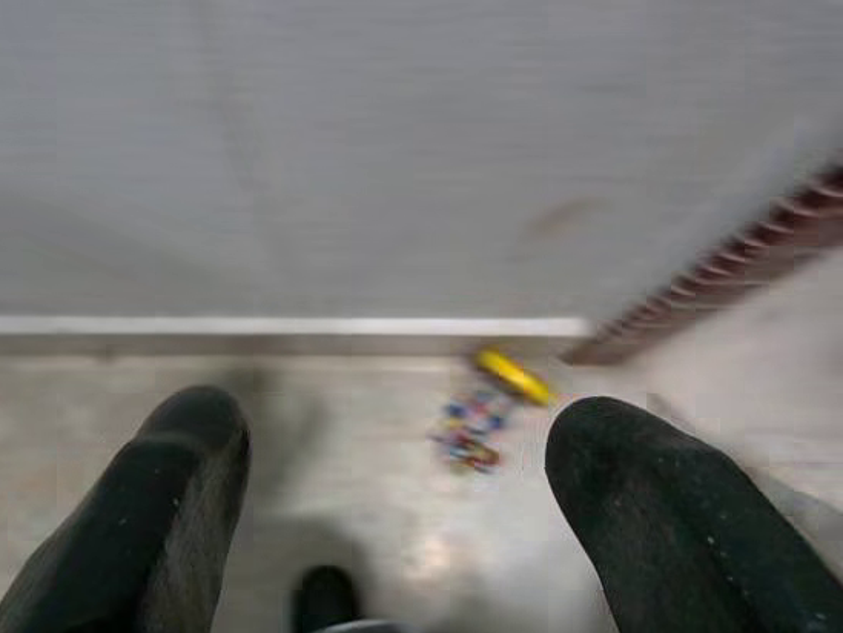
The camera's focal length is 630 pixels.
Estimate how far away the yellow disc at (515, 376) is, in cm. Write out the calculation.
True size ≈ 8.0 cm
Edge pixels: (480, 353), (551, 399)
Size in pixels = √((551 − 480)² + (399 − 353)²) = 85 px
Distance from the camera = focal length × true size / size in pixels = 630 × 8.0 / 85 = 59.3 cm
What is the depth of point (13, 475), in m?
0.665
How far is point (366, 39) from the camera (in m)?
0.231
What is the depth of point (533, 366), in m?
0.681
